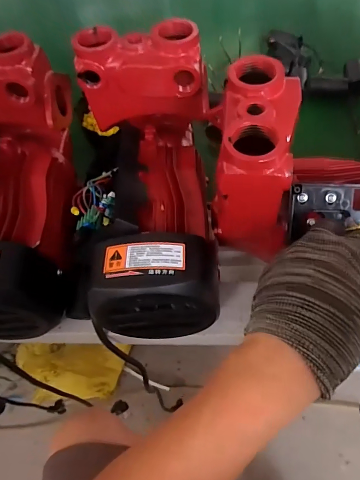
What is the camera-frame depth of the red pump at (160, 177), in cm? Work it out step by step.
Edge pixels: (138, 33), (156, 338)
Physical span parallel to the image plane ≈ 29.8 cm
Span in pixels = √((156 - 138)² + (338 - 33)²) = 306 px
Focal length ≈ 350 px
Depth = focal length · physical span / span in pixels = 350 · 29.8 / 306 = 34.1 cm
